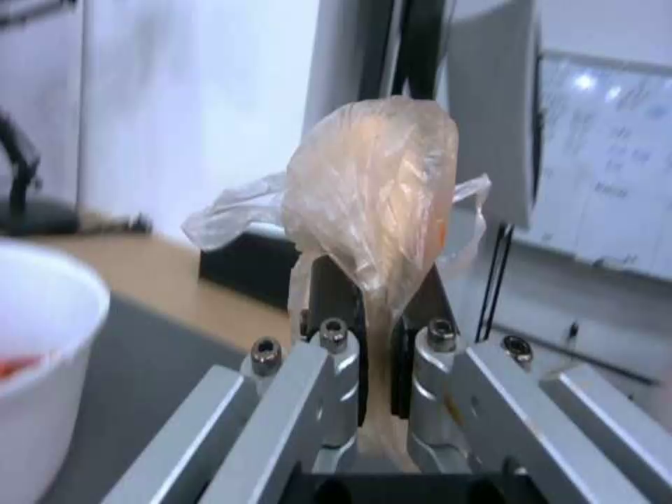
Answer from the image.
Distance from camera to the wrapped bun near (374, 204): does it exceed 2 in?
yes
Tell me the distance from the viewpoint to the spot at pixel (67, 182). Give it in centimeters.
Around 78.3 cm.
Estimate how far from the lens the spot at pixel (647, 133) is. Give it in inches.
Depth: 87.3 in.
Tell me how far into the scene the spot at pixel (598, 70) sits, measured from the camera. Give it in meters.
I'd estimate 2.235 m.
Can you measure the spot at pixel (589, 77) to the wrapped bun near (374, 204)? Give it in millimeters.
Best guess: 2840 mm.
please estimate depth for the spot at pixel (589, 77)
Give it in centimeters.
I'd estimate 225.0 cm.
